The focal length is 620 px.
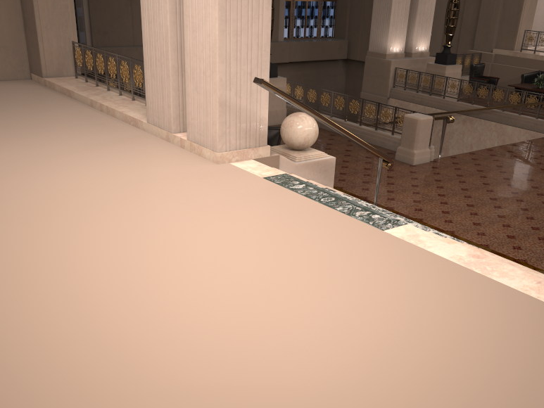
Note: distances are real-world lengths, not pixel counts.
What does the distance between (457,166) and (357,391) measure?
8668 millimetres

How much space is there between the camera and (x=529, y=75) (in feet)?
60.3

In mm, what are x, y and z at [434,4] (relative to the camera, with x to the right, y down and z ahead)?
(4507, -5458, 18069)

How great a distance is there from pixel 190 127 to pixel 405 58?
1178cm

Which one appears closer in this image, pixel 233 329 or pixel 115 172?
pixel 233 329

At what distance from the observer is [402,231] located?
18.0 feet

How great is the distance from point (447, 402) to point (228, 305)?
157 centimetres

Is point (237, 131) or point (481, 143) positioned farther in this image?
point (481, 143)

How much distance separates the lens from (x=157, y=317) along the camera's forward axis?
3.89m

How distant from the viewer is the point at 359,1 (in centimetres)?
2463

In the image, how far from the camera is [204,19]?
6.95 meters

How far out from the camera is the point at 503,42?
65.8 ft

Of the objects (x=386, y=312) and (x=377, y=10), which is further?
(x=377, y=10)

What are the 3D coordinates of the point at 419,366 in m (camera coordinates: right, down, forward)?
(0.85, 0.93, 3.47)

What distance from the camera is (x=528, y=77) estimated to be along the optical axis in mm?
18392

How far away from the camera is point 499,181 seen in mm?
10467

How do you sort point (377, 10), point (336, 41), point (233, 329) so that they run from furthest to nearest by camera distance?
point (336, 41), point (377, 10), point (233, 329)

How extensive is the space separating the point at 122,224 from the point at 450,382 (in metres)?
3.17

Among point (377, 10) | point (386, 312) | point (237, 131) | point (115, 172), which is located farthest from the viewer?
point (377, 10)

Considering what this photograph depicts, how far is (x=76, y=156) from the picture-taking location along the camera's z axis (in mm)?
7297

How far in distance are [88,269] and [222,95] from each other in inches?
123

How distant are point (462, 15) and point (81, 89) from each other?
48.1 ft

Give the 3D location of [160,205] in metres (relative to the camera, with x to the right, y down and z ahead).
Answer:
(-1.04, 0.02, 5.85)
